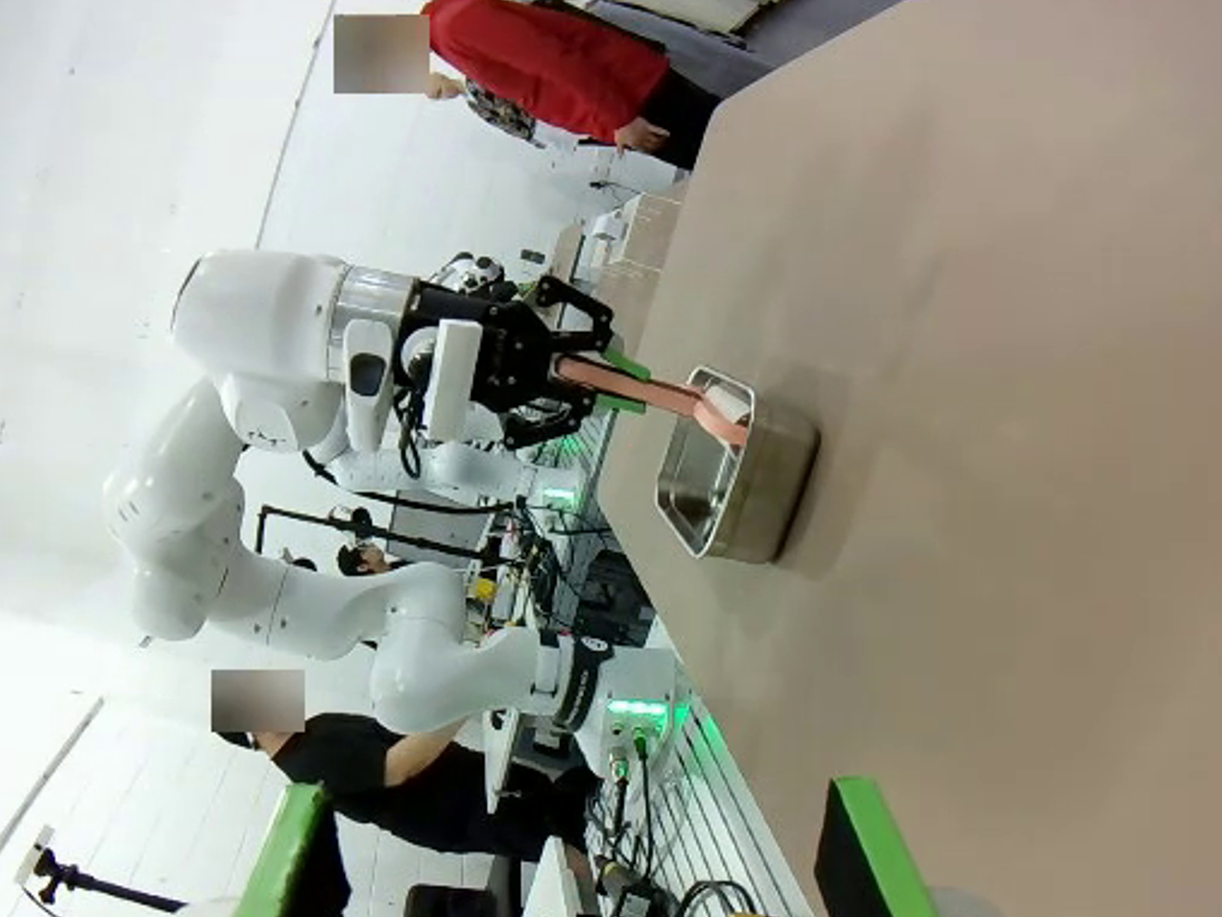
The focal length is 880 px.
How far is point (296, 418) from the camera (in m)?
0.635
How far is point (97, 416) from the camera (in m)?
4.069
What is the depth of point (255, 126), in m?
3.707
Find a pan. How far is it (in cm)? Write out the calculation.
Pixel: (738, 493)
Edges: (706, 557), (760, 396)
Apparent size = √((760 - 706)² + (557 - 396)²) = 170 px
Actual size ≈ 11.7 cm
Depth = focal length · actual size / apparent size = 880 · 11.7 / 170 = 60.6 cm
